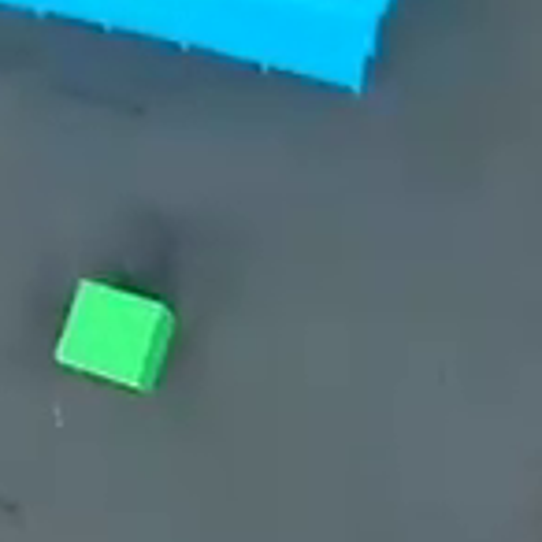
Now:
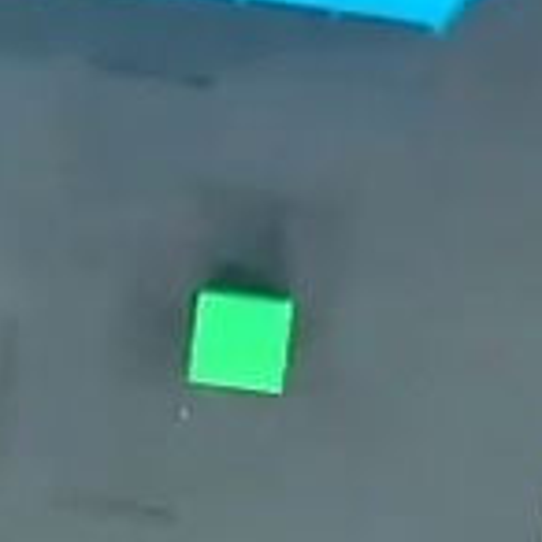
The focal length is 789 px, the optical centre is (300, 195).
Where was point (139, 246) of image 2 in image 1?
[49, 247]
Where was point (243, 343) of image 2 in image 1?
[114, 334]
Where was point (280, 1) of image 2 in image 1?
[216, 50]
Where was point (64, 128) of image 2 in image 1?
[12, 134]
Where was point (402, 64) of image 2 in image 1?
[319, 120]
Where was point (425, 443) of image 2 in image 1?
[283, 487]
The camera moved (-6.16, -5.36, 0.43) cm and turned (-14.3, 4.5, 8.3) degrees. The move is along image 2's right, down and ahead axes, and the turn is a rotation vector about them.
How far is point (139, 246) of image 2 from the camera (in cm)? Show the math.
In image 1: (49, 247)
Lens distortion: too large to triangulate
Depth by eye ≈ 27.2 cm
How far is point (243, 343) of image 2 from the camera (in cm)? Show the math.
In image 1: (114, 334)
Lens distortion: too large to triangulate
Depth by eye ≈ 24.3 cm
